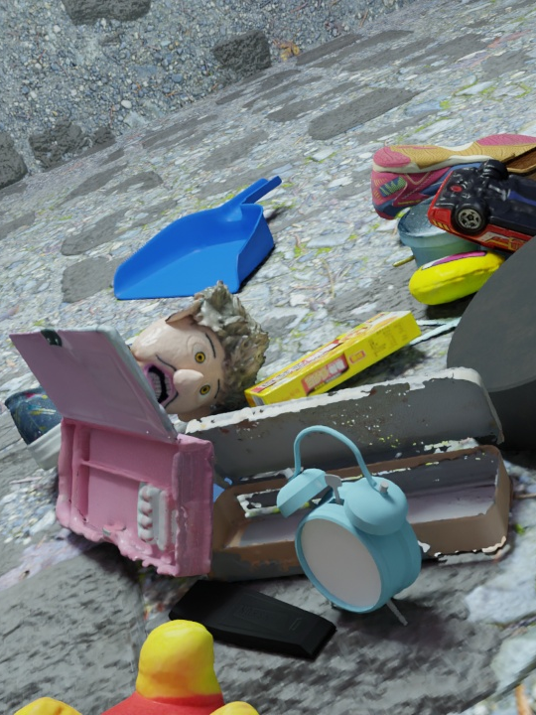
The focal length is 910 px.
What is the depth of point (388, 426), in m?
0.556
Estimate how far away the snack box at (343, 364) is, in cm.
79.9
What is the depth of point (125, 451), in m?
0.630
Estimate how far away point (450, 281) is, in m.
0.828
